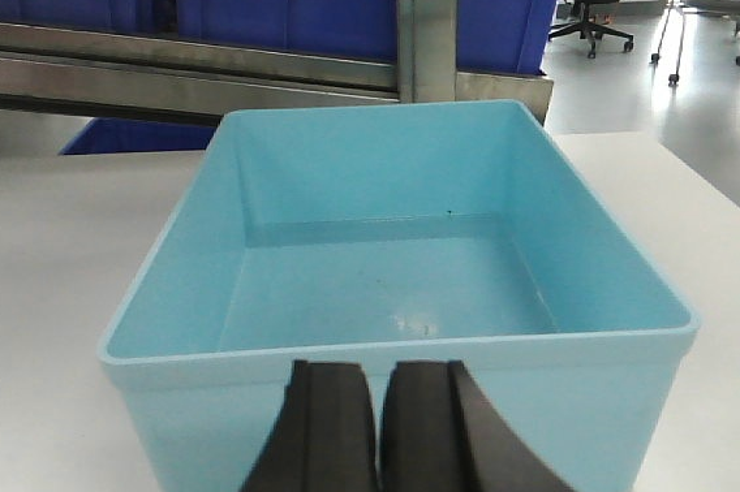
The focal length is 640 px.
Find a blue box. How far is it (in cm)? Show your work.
Pixel: (556, 409)
Edges: (111, 325), (669, 285)
Size in pixels = sqrt((669 - 111)^2 + (325 - 285)^2) = 559 px
True size ≈ 24.5 cm
Distance from the camera = focal length * true size / size in pixels = 640 * 24.5 / 559 = 28.1 cm
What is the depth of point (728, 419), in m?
0.36
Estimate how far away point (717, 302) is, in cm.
46.3
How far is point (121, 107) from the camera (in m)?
0.70
